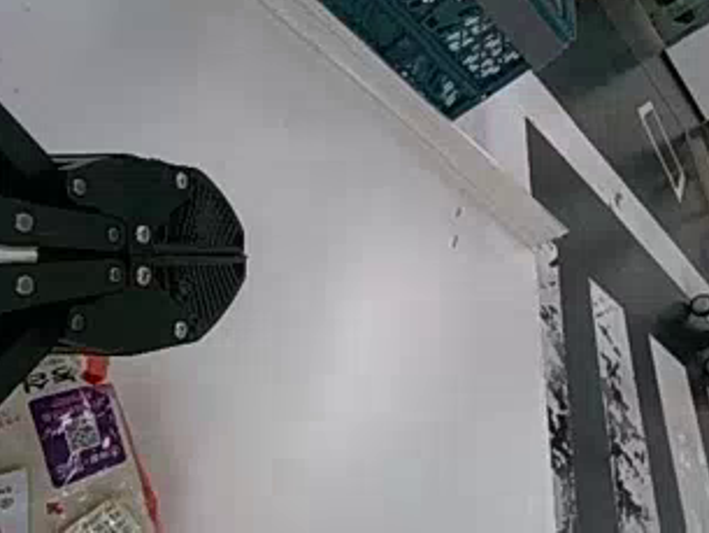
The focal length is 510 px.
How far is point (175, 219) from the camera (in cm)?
19.0
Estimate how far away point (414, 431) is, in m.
0.35
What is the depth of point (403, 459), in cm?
33.0
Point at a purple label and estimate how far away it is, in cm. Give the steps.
Location: (75, 422)
Endpoints: (68, 393), (91, 473)
Size in the image = √((91 − 68)² + (473 − 393)²) = 83 px
Real size ≈ 3.4 cm
Distance from the camera = focal length × real size ÷ size in the image = 510 × 3.4 ÷ 83 = 20.9 cm
